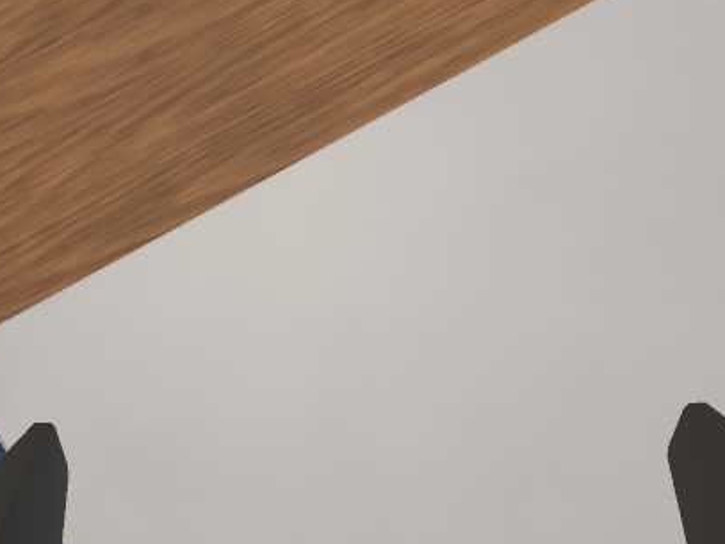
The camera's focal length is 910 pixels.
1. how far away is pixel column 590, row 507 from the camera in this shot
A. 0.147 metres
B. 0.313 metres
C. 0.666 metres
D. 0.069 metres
B
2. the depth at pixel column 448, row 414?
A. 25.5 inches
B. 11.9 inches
B
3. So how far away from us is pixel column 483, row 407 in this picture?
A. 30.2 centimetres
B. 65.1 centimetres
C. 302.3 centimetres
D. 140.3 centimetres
A
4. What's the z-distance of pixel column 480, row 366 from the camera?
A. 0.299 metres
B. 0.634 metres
A
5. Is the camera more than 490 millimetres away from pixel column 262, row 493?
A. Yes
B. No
B
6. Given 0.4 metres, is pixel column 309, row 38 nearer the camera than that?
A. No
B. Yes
B
